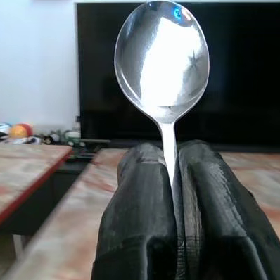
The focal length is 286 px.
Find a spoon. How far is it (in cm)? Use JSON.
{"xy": [162, 59], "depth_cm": 11.8}
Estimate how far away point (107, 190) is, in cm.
61.2
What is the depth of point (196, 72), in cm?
11.8
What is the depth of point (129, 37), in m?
0.119
